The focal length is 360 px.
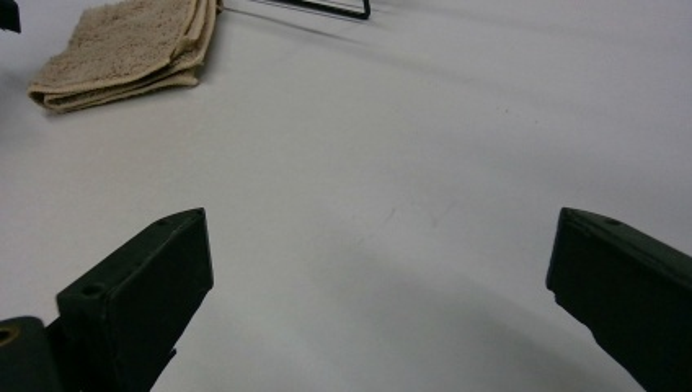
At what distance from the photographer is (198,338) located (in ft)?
0.45

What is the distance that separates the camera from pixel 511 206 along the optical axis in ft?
0.48

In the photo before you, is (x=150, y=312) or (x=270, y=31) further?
(x=270, y=31)

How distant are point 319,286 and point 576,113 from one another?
0.14 meters

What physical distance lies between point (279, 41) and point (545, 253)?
22.5cm

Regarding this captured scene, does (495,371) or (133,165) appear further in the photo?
(133,165)

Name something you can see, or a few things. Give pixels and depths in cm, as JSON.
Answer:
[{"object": "towel", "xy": [131, 49], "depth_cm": 26.6}]

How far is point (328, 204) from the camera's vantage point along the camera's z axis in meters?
0.16

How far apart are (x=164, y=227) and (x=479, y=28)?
8.69 inches

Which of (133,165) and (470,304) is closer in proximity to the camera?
(470,304)

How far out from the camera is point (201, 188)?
0.613ft

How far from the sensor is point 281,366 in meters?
0.13

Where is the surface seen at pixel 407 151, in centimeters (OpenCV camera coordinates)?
(3.0, -2.2, 17.4)

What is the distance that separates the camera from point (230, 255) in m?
0.16

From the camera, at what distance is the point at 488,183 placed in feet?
0.51

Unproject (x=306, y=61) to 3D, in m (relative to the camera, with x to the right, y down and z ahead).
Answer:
(-0.027, -0.091, 0.239)

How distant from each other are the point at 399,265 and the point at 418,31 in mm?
167

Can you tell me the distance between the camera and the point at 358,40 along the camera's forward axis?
0.794 ft
